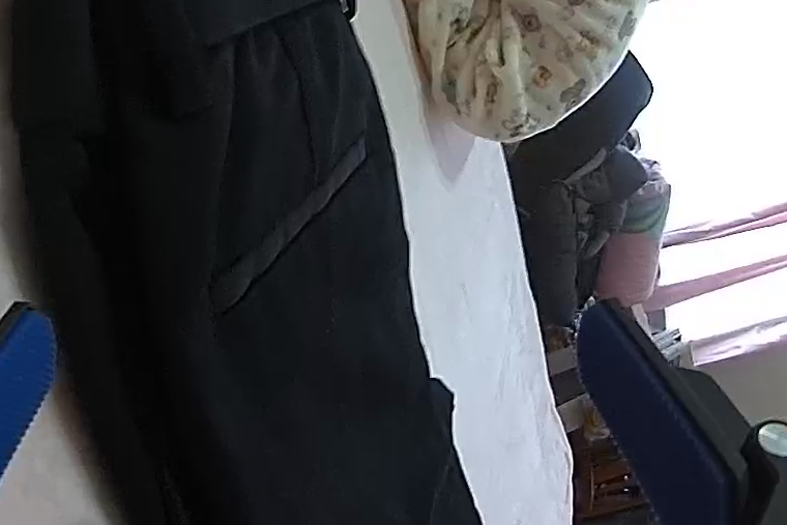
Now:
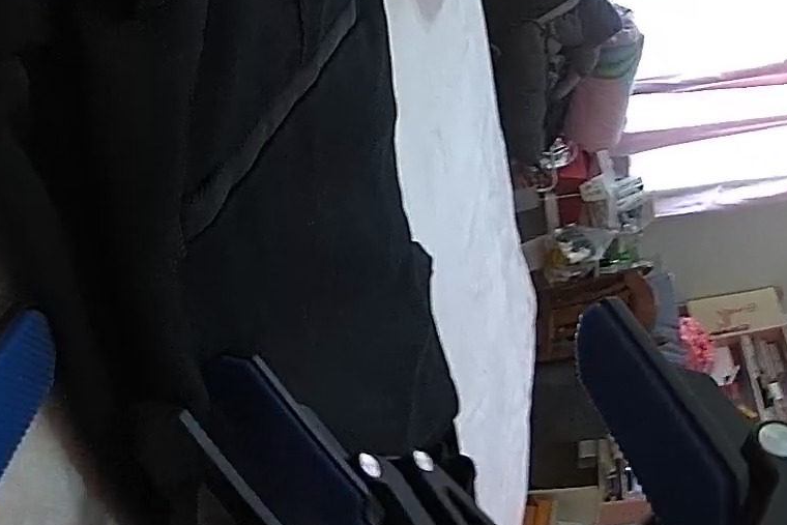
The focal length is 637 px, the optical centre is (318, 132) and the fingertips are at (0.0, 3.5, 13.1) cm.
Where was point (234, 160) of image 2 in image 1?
[255, 254]
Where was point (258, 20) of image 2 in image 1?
[274, 139]
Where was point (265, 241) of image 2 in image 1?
[285, 338]
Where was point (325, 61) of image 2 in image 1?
[337, 187]
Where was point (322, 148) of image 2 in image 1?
[339, 266]
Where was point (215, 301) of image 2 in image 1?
[239, 378]
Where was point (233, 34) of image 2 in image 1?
[255, 152]
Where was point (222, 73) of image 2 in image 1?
[245, 182]
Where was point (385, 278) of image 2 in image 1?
[404, 401]
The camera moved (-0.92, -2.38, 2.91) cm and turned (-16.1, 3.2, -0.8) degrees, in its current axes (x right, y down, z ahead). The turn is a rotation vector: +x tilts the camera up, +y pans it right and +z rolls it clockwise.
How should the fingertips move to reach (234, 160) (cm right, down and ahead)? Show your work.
In image 1: (255, 254)
Lens distortion: small
With the camera's turn undone = (255, 254) rotated by (16.1, -3.2, 0.8) degrees = (219, 72)
Disparity in y = 72 − 160 = -88 px
Pixels from centre = 72 − 132 = -60 px
Depth = (focal length × move down − pixels from centre × move ahead) ÷ disparity = (637 × (-2.38) − (-60) × 2.91) ÷ (-88) = (-1516.06 − (-174.6)) ÷ (-88) = -1341.46 ÷ (-88) = 15.2 cm
Right of the camera = (x − centre x) × depth ÷ focal length = (234 − 318) × 15.2 ÷ 637 = -2.0 cm
Down from the camera = (y − centre y) × depth ÷ focal length = (160 − 132) × 15.2 ÷ 637 = 0.7 cm
Offset = (right, down, depth) − fingertips = (-2.0, 0.7, 15.2) − (0.0, 3.5, 13.1) = (-2.0, -2.8, 2.1) cm
Between the fingers? no
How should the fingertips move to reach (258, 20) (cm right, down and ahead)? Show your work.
In image 1: (274, 139)
Lens distortion: small
With the camera's turn undone = (274, 139) rotated by (16.1, -3.2, 0.8) degrees = (237, -46)
Disparity in y = -46 − 20 = -66 px
Pixels from centre = -46 − 132 = -178 px
Depth = (focal length × move down − pixels from centre × move ahead) ÷ disparity = (637 × (-2.38) − (-178) × 2.91) ÷ (-66) = (-1516.06 − (-517.98)) ÷ (-66) = -998.08 ÷ (-66) = 15.1 cm
Right of the camera = (x − centre x) × depth ÷ focal length = (258 − 318) × 15.1 ÷ 637 = -1.4 cm
Down from the camera = (y − centre y) × depth ÷ focal length = (20 − 132) × 15.1 ÷ 637 = -2.7 cm
Offset = (right, down, depth) − fingertips = (-1.4, -2.7, 15.1) − (0.0, 3.5, 13.1) = (-1.4, -6.2, 2.0) cm
Between the fingers? no
